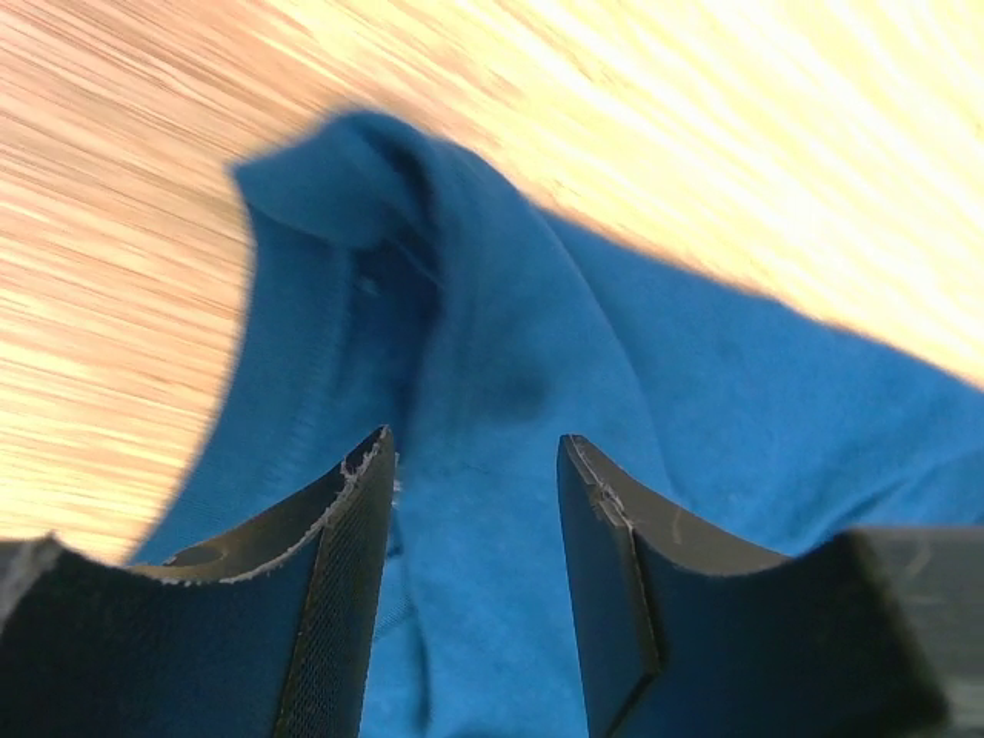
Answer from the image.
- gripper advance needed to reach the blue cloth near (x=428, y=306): 3.6 centimeters.
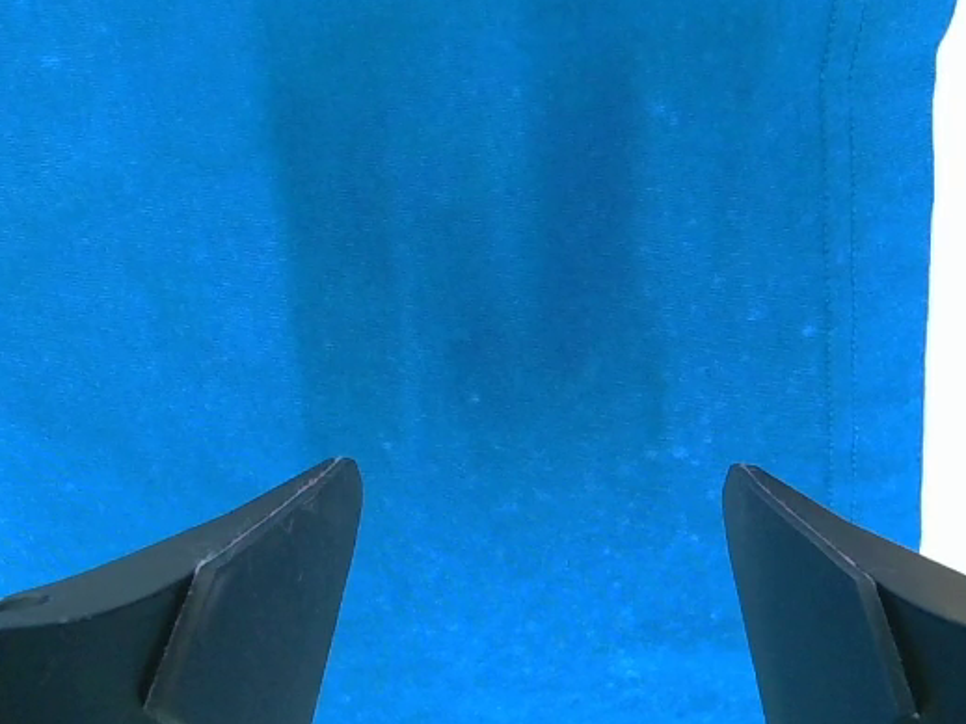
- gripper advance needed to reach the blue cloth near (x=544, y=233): 6.2 centimeters.
